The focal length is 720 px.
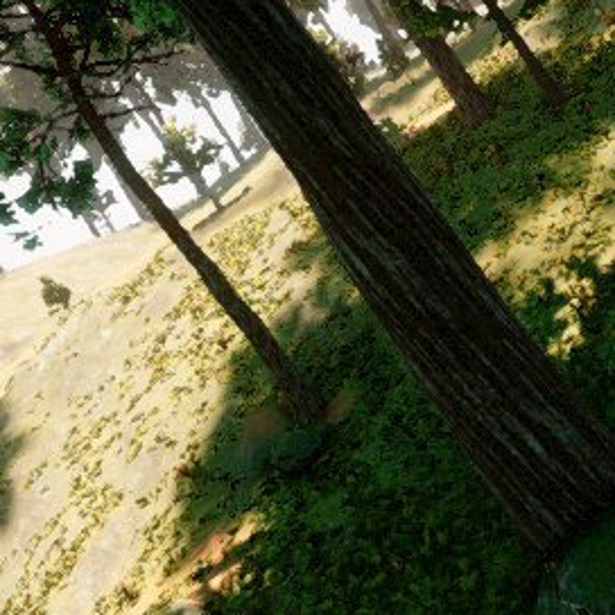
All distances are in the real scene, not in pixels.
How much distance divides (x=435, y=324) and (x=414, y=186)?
1.96m

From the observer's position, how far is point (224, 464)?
22098 millimetres

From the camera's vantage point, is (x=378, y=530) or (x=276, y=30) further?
(x=378, y=530)

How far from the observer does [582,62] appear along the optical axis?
23019mm

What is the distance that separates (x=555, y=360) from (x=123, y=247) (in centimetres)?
6058

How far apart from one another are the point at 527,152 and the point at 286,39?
43.7ft

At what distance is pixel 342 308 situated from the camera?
79.2ft

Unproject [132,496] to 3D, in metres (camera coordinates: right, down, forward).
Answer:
(-5.27, 5.48, 24.17)

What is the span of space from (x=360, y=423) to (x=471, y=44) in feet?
100

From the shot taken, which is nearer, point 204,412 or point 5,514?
point 204,412

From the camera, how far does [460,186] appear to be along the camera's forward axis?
22.9 meters

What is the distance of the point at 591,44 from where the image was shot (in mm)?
23270

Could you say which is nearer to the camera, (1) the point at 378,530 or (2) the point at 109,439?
(1) the point at 378,530

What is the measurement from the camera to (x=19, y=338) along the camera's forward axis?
175ft

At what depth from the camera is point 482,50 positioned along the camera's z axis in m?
37.3

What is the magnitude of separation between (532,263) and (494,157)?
541 centimetres

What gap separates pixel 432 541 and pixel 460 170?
44.1 feet

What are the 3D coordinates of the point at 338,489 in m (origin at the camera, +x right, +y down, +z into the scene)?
(0.73, 3.69, 16.44)

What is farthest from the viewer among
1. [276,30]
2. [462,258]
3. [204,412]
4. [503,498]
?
[204,412]

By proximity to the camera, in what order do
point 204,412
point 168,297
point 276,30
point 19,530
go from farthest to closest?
point 168,297, point 19,530, point 204,412, point 276,30

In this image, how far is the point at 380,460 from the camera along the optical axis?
647 inches

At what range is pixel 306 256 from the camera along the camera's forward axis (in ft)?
91.1

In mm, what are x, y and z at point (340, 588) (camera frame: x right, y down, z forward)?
(656, 4808, 14001)
